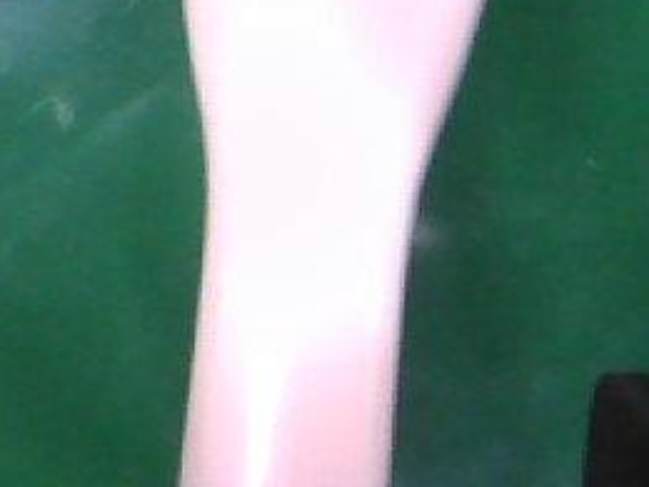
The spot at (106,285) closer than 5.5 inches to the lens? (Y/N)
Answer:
N
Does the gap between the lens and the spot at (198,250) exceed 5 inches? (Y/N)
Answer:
Y
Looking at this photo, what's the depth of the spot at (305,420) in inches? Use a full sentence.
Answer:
From the lens, the spot at (305,420) is about 5.6 inches away.
